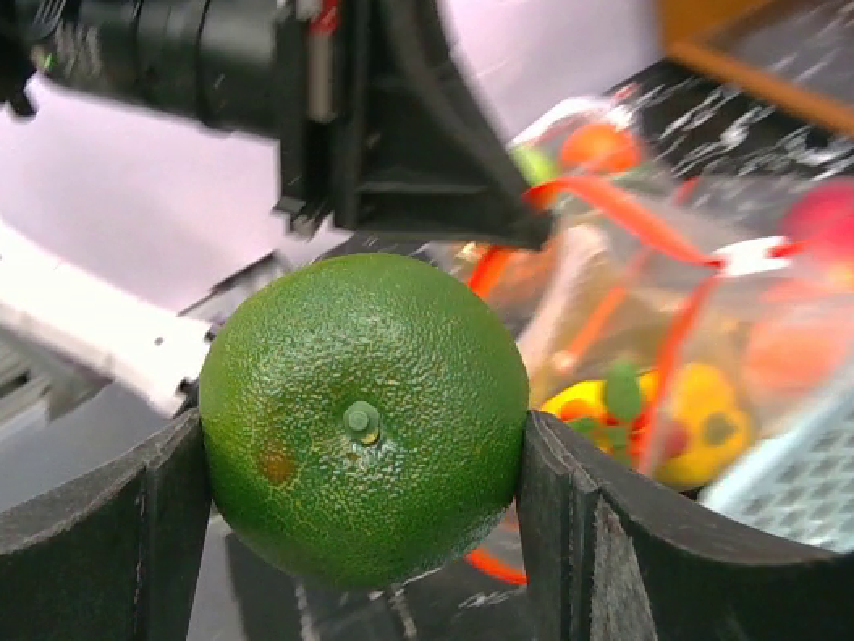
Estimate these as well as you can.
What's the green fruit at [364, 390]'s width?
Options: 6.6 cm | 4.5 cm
6.6 cm
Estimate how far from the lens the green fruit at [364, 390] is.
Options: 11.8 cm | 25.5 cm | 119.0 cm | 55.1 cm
11.8 cm
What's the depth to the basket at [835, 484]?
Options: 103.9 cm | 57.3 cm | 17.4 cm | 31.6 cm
31.6 cm
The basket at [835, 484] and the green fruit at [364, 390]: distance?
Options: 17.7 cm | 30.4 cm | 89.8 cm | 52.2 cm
30.4 cm
